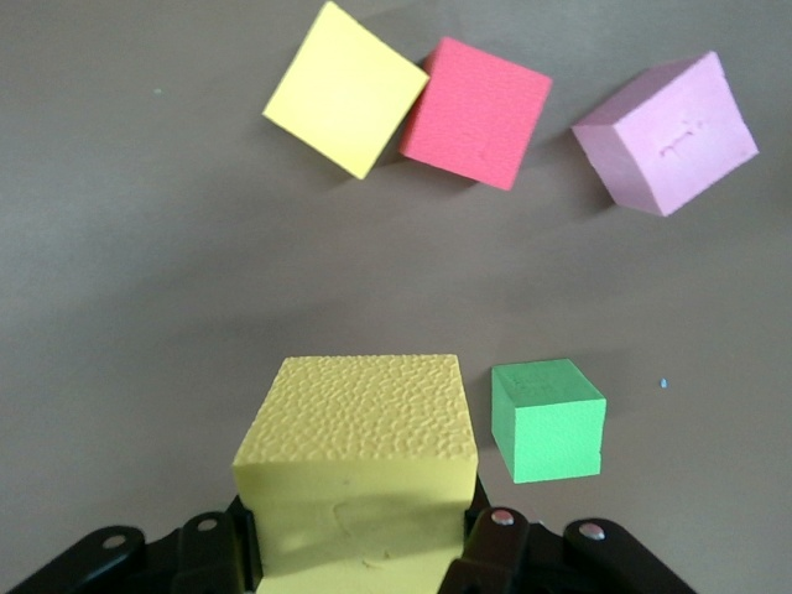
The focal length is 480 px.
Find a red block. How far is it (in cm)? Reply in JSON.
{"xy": [475, 114], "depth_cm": 24.6}
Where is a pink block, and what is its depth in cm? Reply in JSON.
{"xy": [666, 133], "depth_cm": 25.5}
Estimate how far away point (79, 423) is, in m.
0.357
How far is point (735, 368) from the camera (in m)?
0.373
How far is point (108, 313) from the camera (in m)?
0.332
